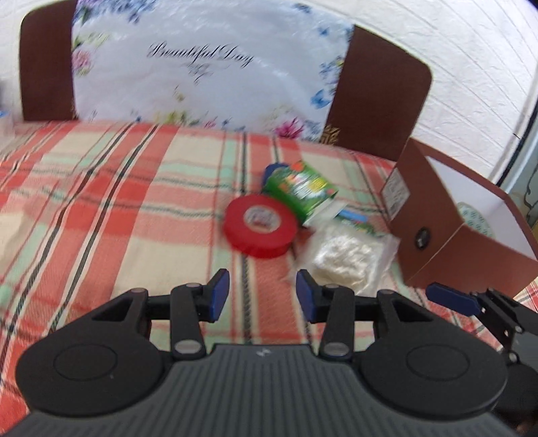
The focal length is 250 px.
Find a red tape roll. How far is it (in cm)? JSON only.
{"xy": [260, 226], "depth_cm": 23.0}
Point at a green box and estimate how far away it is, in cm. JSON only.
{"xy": [298, 185], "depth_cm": 25.9}
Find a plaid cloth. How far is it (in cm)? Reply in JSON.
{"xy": [107, 210], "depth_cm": 21.7}
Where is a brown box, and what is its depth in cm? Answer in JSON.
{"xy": [439, 249], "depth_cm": 19.4}
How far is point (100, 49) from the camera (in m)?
0.275
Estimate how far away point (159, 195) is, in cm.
25.0
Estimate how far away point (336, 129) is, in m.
0.432
